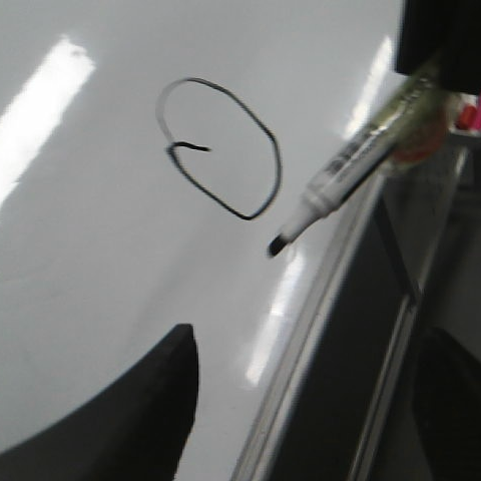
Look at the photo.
Compute the distance along the gripper's forward axis from the finger tips to the marker seen at (415, 104).
=> 0.080 metres.
For alignment with the marker seen at (415, 104), how should the TCP move sideways and vertically in the tool frame?
=> 0.039 metres to the right, then 0.049 metres up.
